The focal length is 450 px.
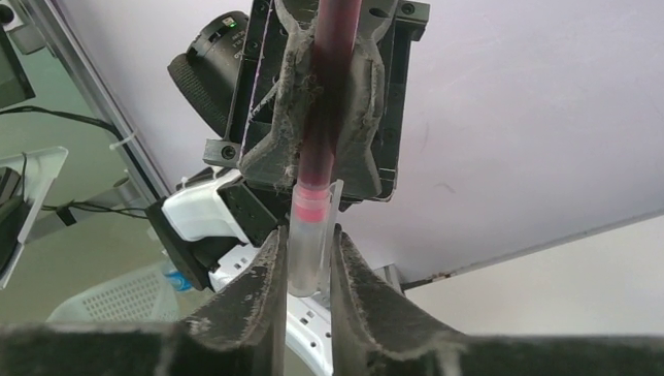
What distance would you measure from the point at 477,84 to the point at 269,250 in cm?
58.1

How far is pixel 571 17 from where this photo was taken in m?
0.59

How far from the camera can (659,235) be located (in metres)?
0.64

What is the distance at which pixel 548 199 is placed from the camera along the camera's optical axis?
2.363 ft

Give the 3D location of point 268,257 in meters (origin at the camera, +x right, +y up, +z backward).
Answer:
(-0.016, -0.018, -0.114)

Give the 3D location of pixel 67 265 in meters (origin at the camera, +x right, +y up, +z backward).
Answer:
(-0.515, -0.152, -0.840)

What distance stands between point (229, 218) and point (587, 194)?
1.991 ft

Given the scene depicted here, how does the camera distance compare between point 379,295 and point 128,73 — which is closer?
point 379,295

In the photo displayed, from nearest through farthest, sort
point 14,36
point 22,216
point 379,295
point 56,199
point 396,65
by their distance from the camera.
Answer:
point 379,295, point 396,65, point 22,216, point 14,36, point 56,199

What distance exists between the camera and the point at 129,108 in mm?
626

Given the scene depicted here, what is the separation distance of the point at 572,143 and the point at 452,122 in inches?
7.40

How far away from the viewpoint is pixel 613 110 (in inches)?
25.72

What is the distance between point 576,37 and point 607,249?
0.30 m

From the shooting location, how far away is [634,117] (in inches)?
25.91

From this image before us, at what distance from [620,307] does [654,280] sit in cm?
6.3

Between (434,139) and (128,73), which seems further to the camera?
(434,139)

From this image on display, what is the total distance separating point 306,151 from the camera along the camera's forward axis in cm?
11.9

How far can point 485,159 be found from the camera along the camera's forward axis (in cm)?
68.6

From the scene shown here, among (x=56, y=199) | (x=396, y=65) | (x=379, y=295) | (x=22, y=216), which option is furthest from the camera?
(x=56, y=199)

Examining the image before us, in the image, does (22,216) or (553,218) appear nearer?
(22,216)

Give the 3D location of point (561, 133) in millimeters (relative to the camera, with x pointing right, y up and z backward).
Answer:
(339, 80, -669)

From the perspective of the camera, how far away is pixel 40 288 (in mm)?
868

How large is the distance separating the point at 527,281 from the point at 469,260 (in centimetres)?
13.3
